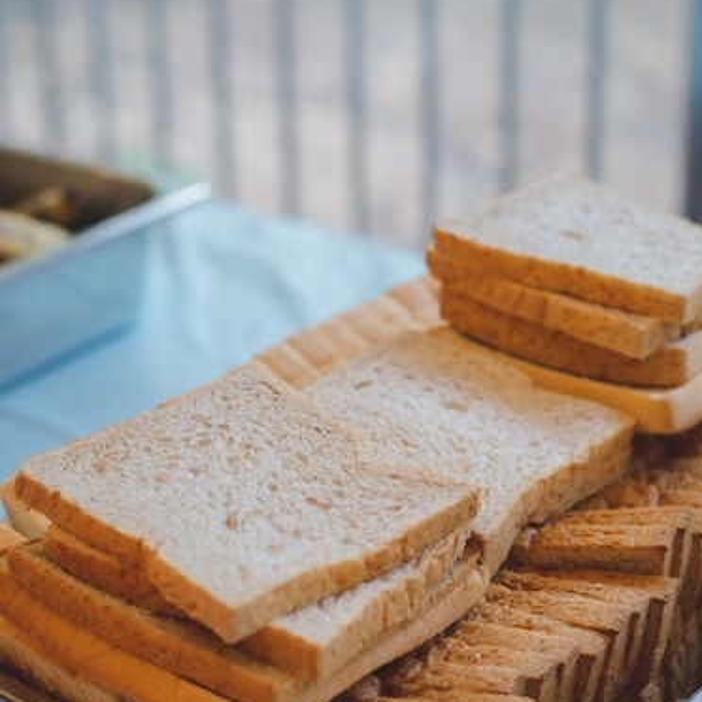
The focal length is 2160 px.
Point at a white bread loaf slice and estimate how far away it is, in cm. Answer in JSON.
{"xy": [242, 502], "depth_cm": 69.5}
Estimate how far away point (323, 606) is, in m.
0.663
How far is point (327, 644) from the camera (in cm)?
64.6
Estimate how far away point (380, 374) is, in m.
0.793
